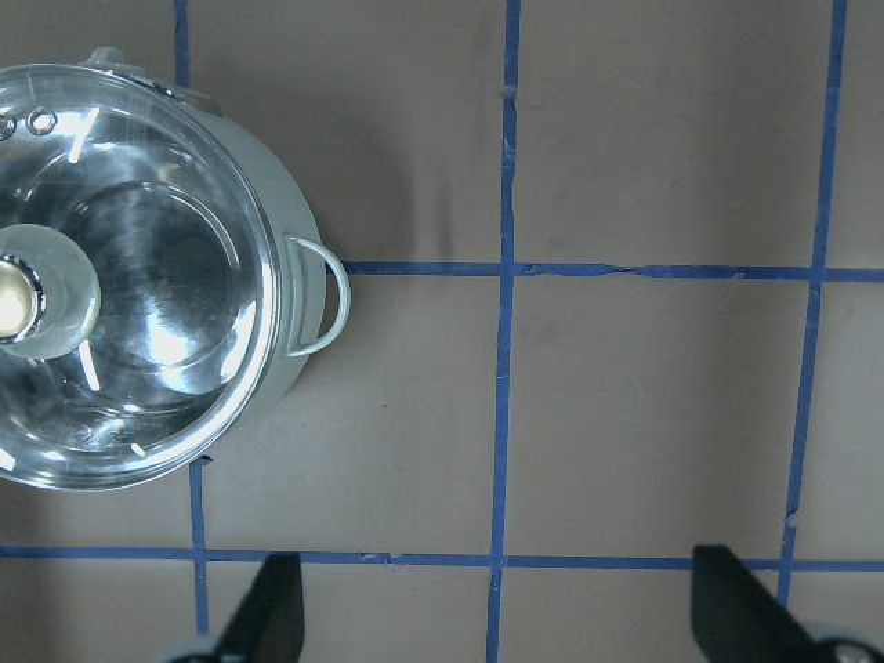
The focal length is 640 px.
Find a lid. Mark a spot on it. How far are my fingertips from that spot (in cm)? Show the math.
Where the fingertips would meet: pixel (493, 567), depth ~ 16.0 cm
Lid: pixel (108, 165), depth ~ 41.5 cm
Forward = object depth - fingertip depth = 41.5 - 16.0 = 25.5 cm
Right of the fingertips ~ -23.4 cm
Down from the fingertips ~ -16.6 cm
Distance = sqrt(forward**2 + right**2 + down**2) = sqrt(25.5**2 + (-23.4)**2 + (-16.6)**2) = 38.4 cm
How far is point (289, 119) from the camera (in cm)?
47.3
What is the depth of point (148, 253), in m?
0.441
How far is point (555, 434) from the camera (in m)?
0.505
